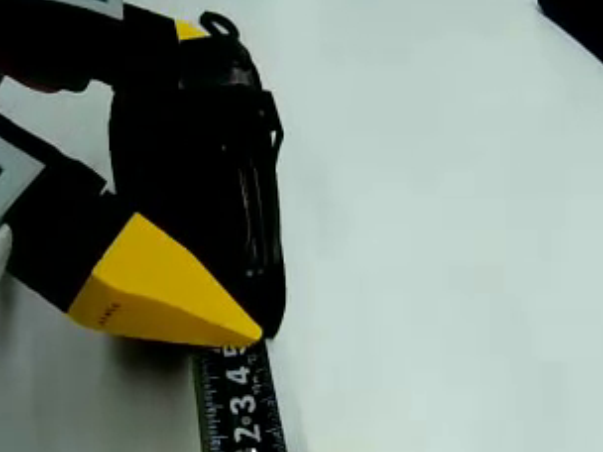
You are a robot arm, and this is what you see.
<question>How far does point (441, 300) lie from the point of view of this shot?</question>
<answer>168 millimeters</answer>
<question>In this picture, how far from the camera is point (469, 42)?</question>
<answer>311 millimeters</answer>
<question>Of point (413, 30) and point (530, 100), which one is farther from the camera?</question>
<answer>Point (413, 30)</answer>
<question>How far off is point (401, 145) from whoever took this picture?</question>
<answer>225 millimeters</answer>
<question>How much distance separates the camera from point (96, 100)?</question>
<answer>266 millimeters</answer>
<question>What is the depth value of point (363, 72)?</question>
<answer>272 millimeters</answer>
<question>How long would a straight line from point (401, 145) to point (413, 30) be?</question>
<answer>155 millimeters</answer>
